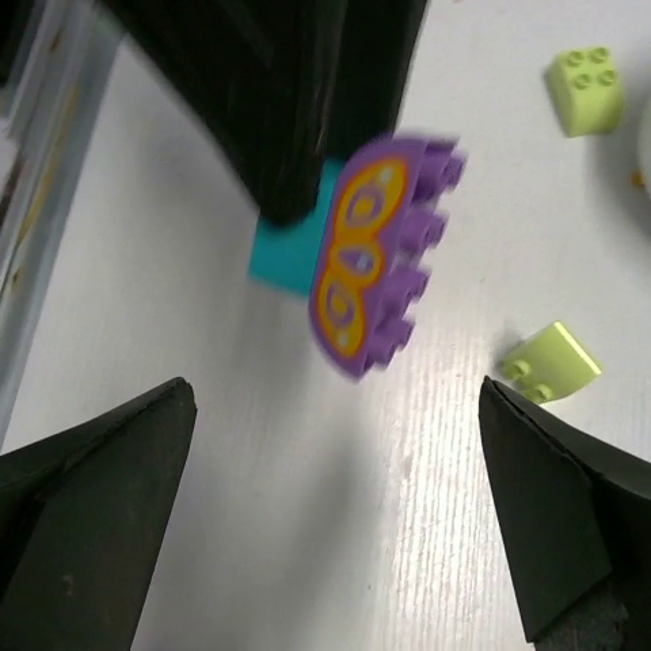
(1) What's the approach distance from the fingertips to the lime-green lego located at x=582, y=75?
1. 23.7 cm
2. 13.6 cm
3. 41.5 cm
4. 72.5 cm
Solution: 1
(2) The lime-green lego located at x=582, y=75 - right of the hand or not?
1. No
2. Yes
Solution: 2
